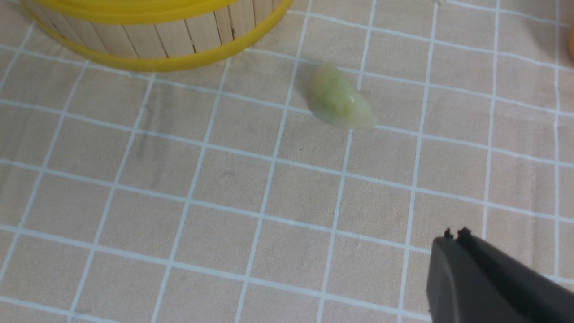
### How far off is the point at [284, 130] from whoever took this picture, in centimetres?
Its depth is about 28.1 centimetres.

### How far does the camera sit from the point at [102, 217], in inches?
10.1 inches or so.

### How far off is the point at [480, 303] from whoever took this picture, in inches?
3.0 inches, roughly.

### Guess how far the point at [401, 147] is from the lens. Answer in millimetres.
Maybe 281 millimetres.

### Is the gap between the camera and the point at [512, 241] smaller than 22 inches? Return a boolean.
true

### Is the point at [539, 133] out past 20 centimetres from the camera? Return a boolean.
true

